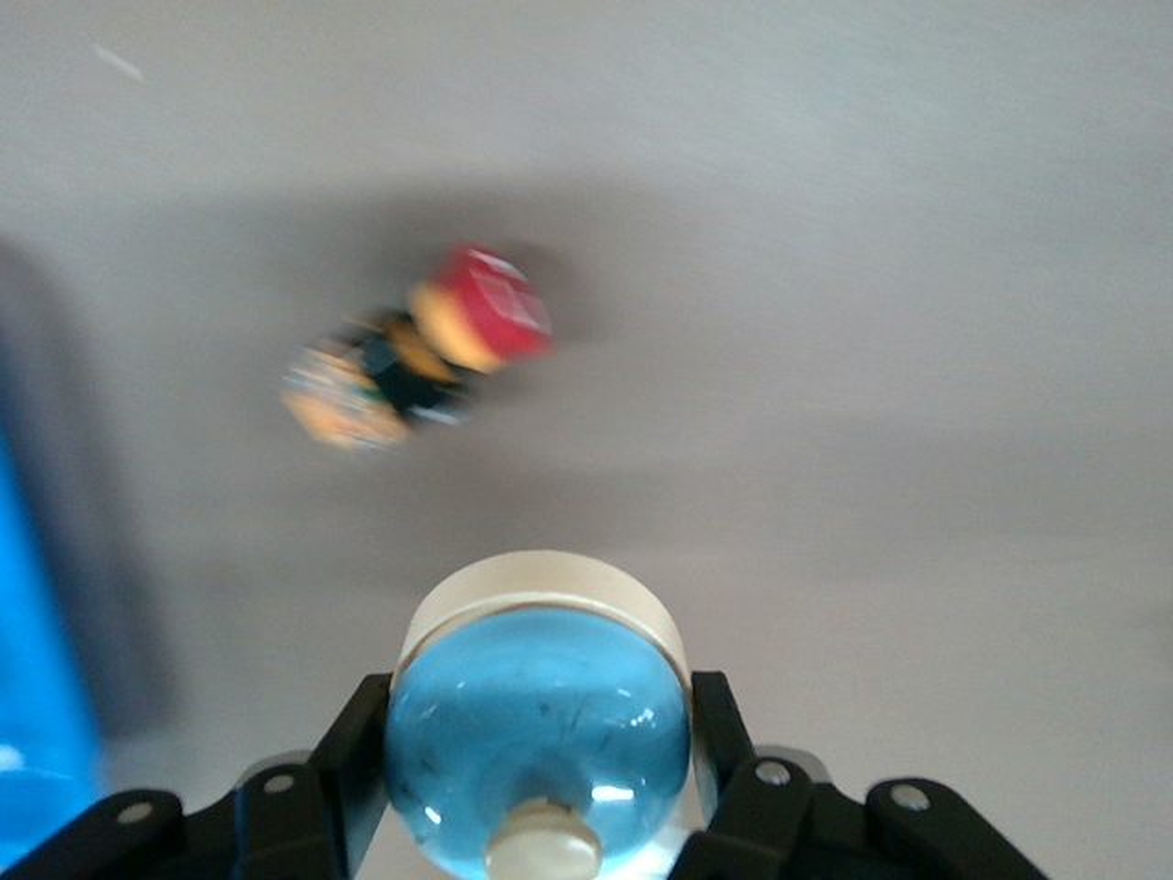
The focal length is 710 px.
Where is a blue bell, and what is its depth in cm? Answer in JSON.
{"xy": [536, 706], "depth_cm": 11.7}
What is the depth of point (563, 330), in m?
0.24
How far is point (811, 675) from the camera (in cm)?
29.0
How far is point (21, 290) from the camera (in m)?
0.25
